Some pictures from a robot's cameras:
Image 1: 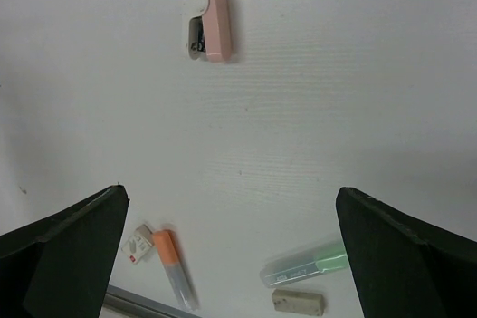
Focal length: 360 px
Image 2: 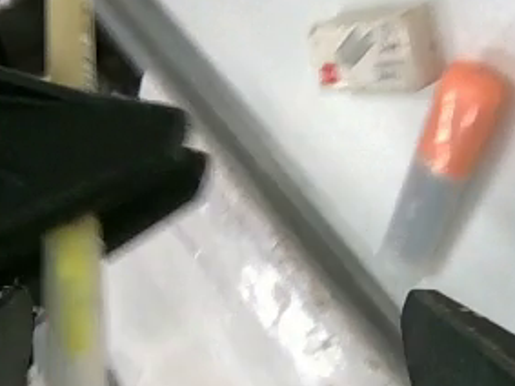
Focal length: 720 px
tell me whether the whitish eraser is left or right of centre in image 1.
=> Left.
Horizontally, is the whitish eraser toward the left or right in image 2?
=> Right.
